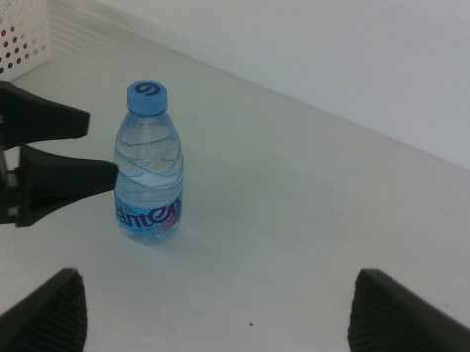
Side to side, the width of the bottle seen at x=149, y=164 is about 6.1 centimetres.
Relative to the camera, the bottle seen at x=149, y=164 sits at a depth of 38.4 centimetres.
